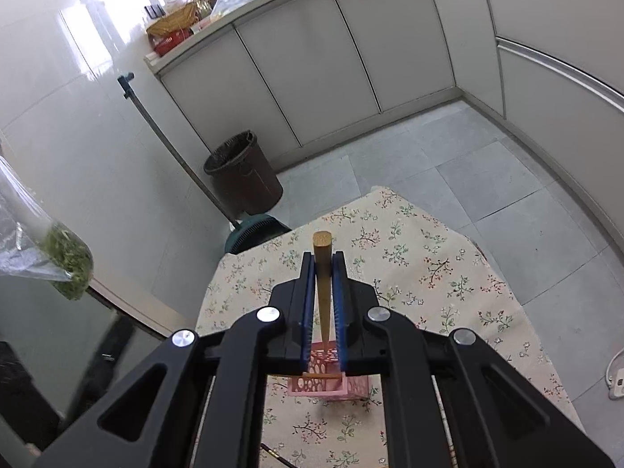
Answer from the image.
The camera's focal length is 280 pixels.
Is the dark round waste bin @ x=238, y=166 too wide to grasp if the fingers open to 30 cm?
A: No
B: Yes
A: No
in this photo, which way does the pink perforated holder @ x=346, y=387 have to slide to end up at the dark round waste bin @ x=238, y=166: right or left?
A: right
B: left
B: left
Judging by depth from the camera, is the pink perforated holder @ x=346, y=387 closer or farther than the dark round waste bin @ x=238, y=166?
A: closer
B: farther
A: closer
